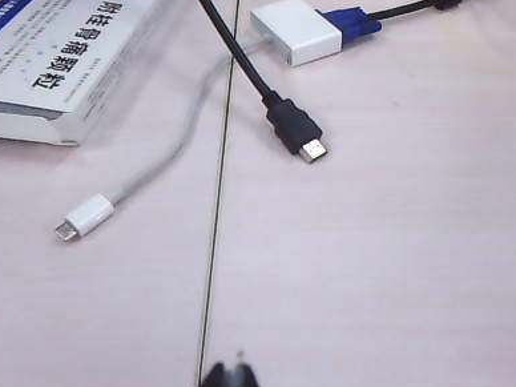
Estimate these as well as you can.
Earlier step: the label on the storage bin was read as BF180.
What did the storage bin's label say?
It said BF180.

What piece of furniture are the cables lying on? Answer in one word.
Table

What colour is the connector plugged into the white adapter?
The connector plugged into the white adapter is blue.

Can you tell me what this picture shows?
It shows a pale tabletop with a black cable, a white adapter with a cable plugged into it, and part of a box with Chinese writing on it.

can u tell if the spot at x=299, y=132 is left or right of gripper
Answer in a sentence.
The answer is right.

